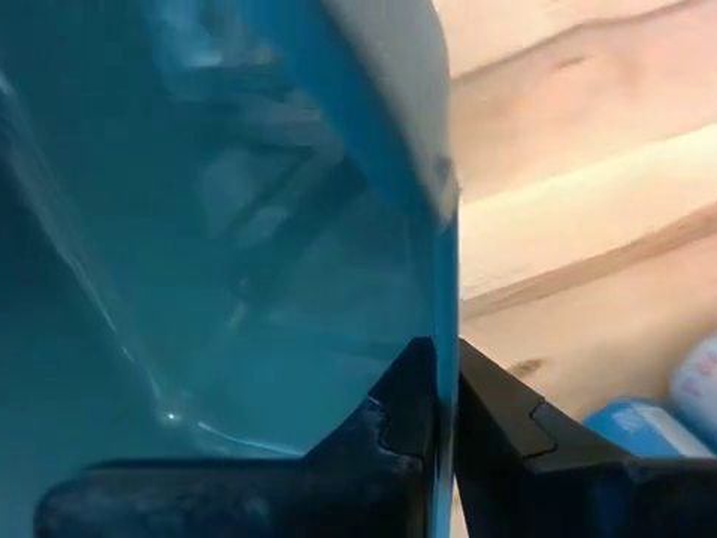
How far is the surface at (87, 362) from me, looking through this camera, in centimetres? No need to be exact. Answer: 22 cm
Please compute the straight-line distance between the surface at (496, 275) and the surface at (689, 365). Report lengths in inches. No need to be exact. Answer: 4 in
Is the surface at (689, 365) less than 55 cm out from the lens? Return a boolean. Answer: true
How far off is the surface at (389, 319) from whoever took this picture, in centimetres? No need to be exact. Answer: 21 cm
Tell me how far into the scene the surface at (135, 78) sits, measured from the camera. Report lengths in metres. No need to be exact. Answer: 0.19 m
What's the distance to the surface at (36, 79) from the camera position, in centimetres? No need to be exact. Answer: 19 cm
